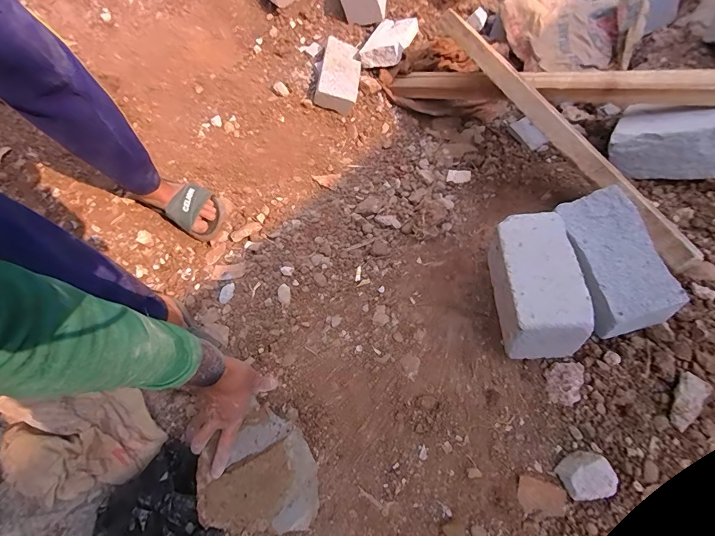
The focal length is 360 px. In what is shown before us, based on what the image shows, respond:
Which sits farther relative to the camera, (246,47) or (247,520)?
(246,47)

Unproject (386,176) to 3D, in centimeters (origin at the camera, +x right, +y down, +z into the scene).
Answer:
(7.6, -23.9, 94.0)

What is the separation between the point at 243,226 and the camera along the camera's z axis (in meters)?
0.876

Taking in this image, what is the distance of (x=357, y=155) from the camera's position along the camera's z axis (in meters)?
0.963

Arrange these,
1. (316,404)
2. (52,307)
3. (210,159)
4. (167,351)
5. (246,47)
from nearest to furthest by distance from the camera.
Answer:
1. (52,307)
2. (167,351)
3. (316,404)
4. (210,159)
5. (246,47)

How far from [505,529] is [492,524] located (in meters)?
0.018

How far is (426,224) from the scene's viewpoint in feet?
2.644

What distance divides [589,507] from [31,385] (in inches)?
25.39

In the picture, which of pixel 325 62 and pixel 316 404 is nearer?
pixel 316 404

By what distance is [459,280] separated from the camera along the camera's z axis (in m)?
0.719

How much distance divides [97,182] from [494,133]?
1.073 meters

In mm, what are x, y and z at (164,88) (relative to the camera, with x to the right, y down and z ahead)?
(-543, -504, 1015)

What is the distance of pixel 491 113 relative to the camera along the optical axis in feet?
3.362

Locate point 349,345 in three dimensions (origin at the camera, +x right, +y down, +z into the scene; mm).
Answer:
(-17, 151, 708)

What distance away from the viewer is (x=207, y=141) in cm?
97.5

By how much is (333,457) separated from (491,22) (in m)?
1.302

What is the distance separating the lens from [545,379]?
1.891 ft

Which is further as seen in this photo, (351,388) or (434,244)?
(434,244)

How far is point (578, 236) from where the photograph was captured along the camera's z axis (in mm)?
563

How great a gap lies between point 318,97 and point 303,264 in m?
0.480

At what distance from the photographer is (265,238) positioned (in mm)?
868

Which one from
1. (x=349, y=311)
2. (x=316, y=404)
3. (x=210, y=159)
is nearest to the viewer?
(x=316, y=404)

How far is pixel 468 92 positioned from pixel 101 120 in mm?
806
